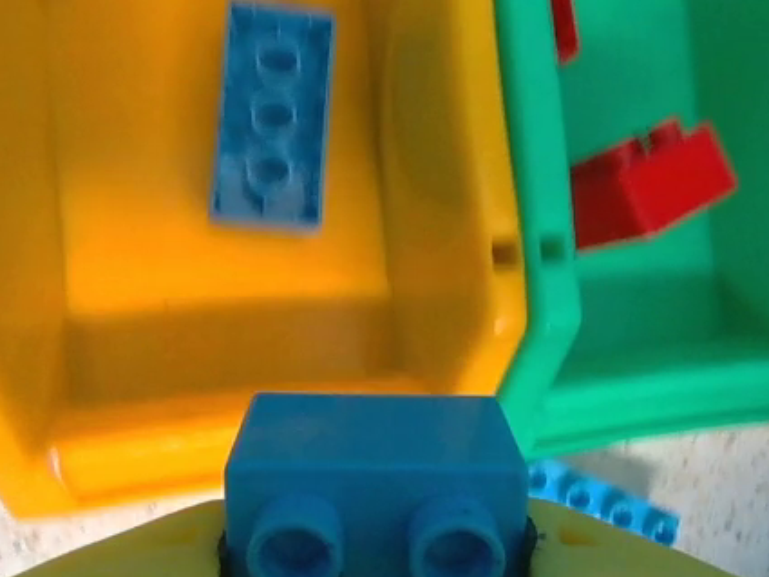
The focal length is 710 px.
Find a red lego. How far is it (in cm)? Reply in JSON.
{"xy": [641, 187], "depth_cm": 17.7}
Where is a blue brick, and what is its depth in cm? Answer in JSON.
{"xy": [379, 545], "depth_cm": 7.2}
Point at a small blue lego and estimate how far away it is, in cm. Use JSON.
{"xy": [556, 482], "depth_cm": 21.9}
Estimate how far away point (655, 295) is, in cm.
24.7
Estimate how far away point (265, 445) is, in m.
0.07
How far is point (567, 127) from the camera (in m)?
0.24
